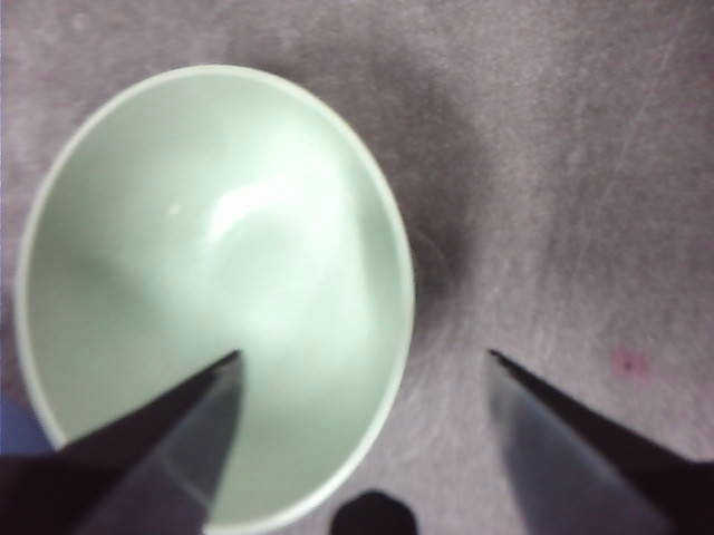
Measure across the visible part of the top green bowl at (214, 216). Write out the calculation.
Actual size ~ 12.5 cm
Opposite edges: (42, 188), (395, 390)
Apparent size = sqrt((395 - 42)**2 + (390 - 188)**2) = 407 px
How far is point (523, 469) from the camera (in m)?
0.11
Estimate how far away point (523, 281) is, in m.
0.17
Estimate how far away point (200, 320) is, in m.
0.20
